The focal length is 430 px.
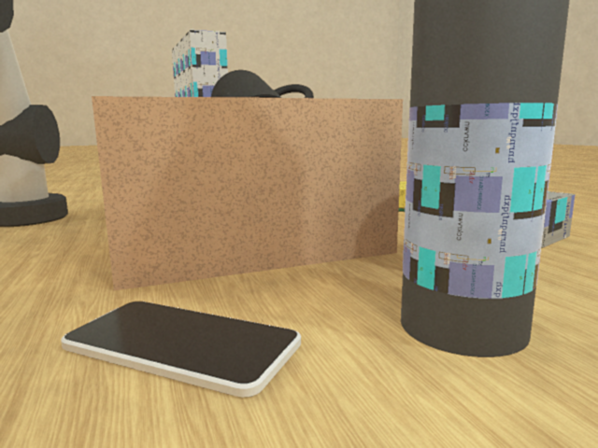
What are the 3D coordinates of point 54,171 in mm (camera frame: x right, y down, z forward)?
(-838, -181, 1488)

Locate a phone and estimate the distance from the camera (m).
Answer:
(187,346), 0.276 m

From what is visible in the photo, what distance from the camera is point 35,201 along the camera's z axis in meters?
0.670

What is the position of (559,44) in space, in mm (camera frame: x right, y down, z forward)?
(145, -100, 242)

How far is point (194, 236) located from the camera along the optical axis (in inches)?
16.15

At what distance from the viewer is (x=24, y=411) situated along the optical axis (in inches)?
8.97

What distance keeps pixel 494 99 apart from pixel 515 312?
13.0 cm

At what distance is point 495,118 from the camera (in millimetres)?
242

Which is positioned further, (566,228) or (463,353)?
(566,228)

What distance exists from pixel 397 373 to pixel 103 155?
0.953ft

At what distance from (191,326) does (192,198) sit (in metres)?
0.139

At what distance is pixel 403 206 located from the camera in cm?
72.4

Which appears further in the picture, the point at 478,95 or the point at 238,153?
the point at 238,153

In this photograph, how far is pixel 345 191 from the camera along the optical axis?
457mm

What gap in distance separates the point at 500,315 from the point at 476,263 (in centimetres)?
3.8

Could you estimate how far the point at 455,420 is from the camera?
0.710 feet

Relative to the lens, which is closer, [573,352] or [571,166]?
[573,352]

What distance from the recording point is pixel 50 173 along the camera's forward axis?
1428mm
